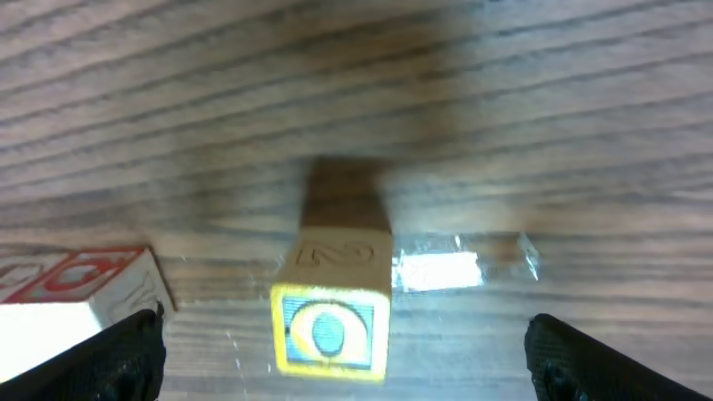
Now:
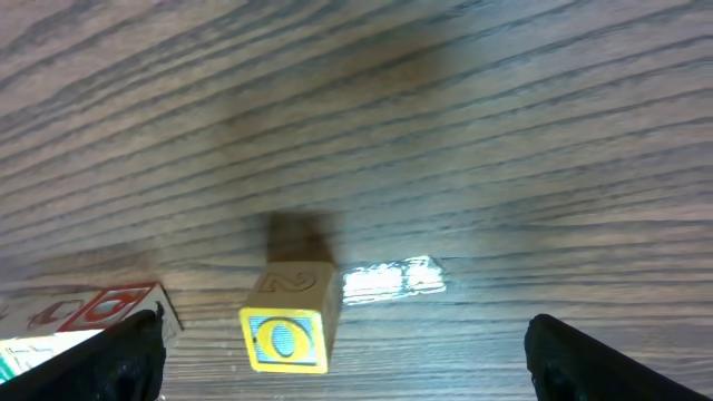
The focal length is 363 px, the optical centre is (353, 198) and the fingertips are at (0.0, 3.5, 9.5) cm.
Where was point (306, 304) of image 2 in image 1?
[366, 285]
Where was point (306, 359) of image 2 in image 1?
[358, 359]
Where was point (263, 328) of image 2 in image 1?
[302, 314]
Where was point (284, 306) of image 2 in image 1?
[335, 287]
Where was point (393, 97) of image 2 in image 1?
out of view
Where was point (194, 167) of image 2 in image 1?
[214, 85]
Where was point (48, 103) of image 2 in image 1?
out of view
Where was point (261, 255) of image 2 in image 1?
[292, 217]
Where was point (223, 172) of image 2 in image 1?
[255, 93]
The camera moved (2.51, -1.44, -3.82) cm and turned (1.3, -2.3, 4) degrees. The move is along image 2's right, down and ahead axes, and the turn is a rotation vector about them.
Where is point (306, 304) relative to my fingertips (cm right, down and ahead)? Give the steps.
Match in image 1: (366, 285)
Lens distortion: small
Without the rotation = (366, 285) rotated by (-1.3, 2.3, -4) degrees = (387, 292)
Shift in x = 387 - 306 = 81 px
Pixels from centre = 387 - 353 = 34 px
Depth = (focal length × move right - pixels from centre × move ahead) / shift = (363 × 2.51 - 34 × (-3.82)) / 81 = (911.13 - (-129.88)) / 81 = 1041.01 / 81 = 12.9 cm
Right of the camera = (x - centre x) × depth / focal length = (306 - 353) × 12.9 / 363 = -1.7 cm
Down from the camera = (y - centre y) × depth / focal length = (304 - 198) × 12.9 / 363 = 3.8 cm
Offset = (right, down, depth) - fingertips = (-1.7, 3.8, 12.9) - (0.0, 3.5, 9.5) = (-1.7, 0.3, 3.4) cm
Between the fingers? no
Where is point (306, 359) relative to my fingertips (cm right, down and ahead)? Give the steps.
Match in image 1: (358, 359)
Lens distortion: small
Without the rotation = (358, 359) rotated by (-1.3, 2.3, -4) degrees = (384, 368)
Shift in x = 384 - 306 = 78 px
Pixels from centre = 384 - 353 = 31 px
Depth = (focal length × move right - pixels from centre × move ahead) / shift = (363 × 2.51 - 31 × (-3.82)) / 78 = (911.13 - (-118.42)) / 78 = 1029.55 / 78 = 13.2 cm
Right of the camera = (x - centre x) × depth / focal length = (306 - 353) × 13.2 / 363 = -1.7 cm
Down from the camera = (y - centre y) × depth / focal length = (359 - 198) × 13.2 / 363 = 5.9 cm
Offset = (right, down, depth) - fingertips = (-1.7, 5.9, 13.2) - (0.0, 3.5, 9.5) = (-1.7, 2.4, 3.7) cm
Between the fingers? no
